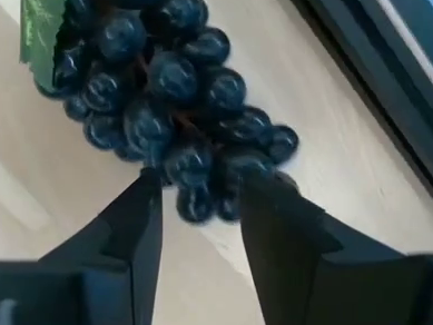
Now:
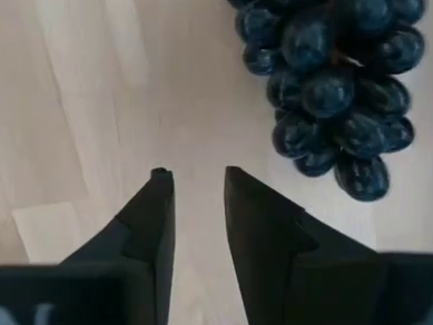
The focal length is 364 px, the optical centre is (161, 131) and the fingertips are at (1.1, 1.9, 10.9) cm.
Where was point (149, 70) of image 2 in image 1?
[44, 206]
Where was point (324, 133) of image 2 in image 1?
[214, 189]
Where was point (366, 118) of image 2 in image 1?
[241, 158]
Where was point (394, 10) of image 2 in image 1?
[201, 60]
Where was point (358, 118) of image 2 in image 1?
[234, 161]
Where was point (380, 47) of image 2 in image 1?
[208, 95]
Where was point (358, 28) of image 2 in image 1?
[177, 99]
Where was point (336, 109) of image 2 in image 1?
[204, 171]
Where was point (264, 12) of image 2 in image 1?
[105, 119]
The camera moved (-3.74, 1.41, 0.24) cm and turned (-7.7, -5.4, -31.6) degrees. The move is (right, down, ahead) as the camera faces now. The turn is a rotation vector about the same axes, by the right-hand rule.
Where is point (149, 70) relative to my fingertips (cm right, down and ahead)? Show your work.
Same point in image 1: (44, 206)
Lens distortion: small
Corrected for the turn = (44, 206) rotated by (7.7, 5.4, 31.6) degrees = (72, 97)
Shift in x = 72 − 149 = -77 px
Pixels from centre = 72 − 161 = -89 px
Depth = (focal length × move right − pixels from centre × move ahead) / shift = (364 × (-3.74) − (-89) × 0.24) / (-77) = (-1361.36 − (-21.36)) / (-77) = -1340 / (-77) = 17.4 cm
Right of the camera = (x − centre x) × depth / focal length = (149 − 161) × 17.4 / 364 = -0.6 cm
Down from the camera = (y − centre y) × depth / focal length = (70 − 131) × 17.4 / 364 = -2.9 cm
From the fingertips = (right, down, depth) − fingertips = (-0.6, -2.9, 17.4) − (1.1, 1.9, 10.9) = (-1.7, -4.8, 6.5) cm
Is that point where the fingertips would close? no
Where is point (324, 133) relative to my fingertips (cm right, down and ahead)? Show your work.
Same point in image 1: (214, 189)
Lens distortion: small
Corrected for the turn = (214, 189) rotated by (7.7, 5.4, 31.6) degrees = (221, 171)
Shift in x = 221 − 324 = -103 px
Pixels from centre = 221 − 161 = 60 px
Depth = (focal length × move right − pixels from centre × move ahead) / shift = (364 × (-3.74) − 60 × 0.24) / (-103) = (-1361.36 − 14.4) / (-103) = -1375.76 / (-103) = 13.4 cm
Right of the camera = (x − centre x) × depth / focal length = (324 − 161) × 13.4 / 364 = 6.0 cm
Down from the camera = (y − centre y) × depth / focal length = (133 − 131) × 13.4 / 364 = 0.1 cm
From the fingertips = (right, down, depth) − fingertips = (6.0, 0.1, 13.4) − (1.1, 1.9, 10.9) = (4.9, -1.8, 2.5) cm
Is that point where the fingertips would close? no
